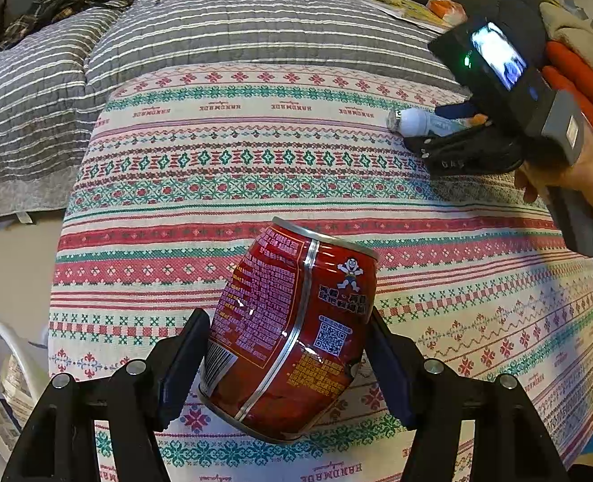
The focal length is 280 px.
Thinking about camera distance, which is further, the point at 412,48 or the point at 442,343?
the point at 412,48

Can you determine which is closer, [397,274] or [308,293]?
[308,293]

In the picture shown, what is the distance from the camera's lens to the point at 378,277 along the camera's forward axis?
0.196 metres

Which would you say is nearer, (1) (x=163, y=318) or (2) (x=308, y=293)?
(2) (x=308, y=293)

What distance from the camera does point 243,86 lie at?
0.257 m

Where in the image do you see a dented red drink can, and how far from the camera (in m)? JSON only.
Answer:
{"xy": [287, 332], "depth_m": 0.091}

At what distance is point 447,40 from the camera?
0.404 feet

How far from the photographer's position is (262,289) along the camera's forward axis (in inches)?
3.81

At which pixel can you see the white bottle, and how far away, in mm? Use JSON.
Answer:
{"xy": [421, 123], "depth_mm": 246}

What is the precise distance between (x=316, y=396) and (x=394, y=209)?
7.01 inches

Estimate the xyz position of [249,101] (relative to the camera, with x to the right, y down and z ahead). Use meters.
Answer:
(-0.046, -0.140, 0.250)

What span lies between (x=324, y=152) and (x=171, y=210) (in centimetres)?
14.0

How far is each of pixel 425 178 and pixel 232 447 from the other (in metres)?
0.279

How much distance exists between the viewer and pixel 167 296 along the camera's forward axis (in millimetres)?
164

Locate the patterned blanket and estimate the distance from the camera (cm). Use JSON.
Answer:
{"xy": [242, 166], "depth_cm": 21.7}

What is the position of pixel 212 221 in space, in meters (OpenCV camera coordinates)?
(-0.060, -0.014, 0.192)

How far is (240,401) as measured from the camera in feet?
0.280

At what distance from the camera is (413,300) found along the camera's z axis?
19.2 centimetres

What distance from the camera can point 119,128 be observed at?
0.712 feet

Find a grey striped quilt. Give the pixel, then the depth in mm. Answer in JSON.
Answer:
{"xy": [242, 27], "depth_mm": 267}

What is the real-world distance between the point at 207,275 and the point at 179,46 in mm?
289
